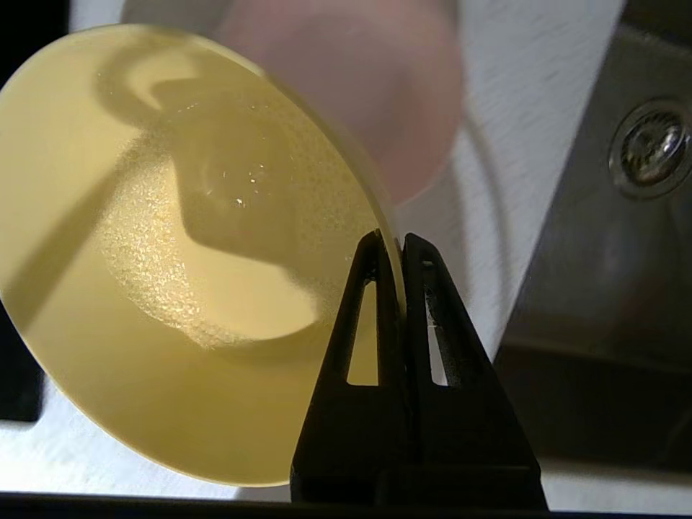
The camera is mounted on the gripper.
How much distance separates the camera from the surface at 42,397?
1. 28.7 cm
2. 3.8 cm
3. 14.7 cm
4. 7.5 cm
1
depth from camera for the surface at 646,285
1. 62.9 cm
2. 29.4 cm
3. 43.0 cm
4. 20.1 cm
1
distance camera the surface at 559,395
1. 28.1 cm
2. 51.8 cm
2
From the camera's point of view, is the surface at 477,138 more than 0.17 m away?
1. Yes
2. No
1
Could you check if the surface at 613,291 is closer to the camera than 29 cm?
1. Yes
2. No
2
